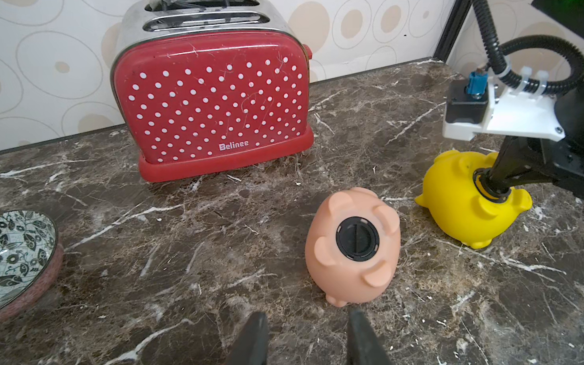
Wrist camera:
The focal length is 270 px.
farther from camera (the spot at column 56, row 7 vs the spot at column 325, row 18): The spot at column 325, row 18.
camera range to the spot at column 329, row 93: 596 mm.
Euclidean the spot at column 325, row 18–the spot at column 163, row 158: 435 mm.
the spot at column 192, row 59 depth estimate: 311 mm.
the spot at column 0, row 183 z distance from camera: 422 mm.
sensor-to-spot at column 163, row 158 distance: 393 mm.
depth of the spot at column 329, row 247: 263 mm.
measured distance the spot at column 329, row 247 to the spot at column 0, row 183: 501 mm.
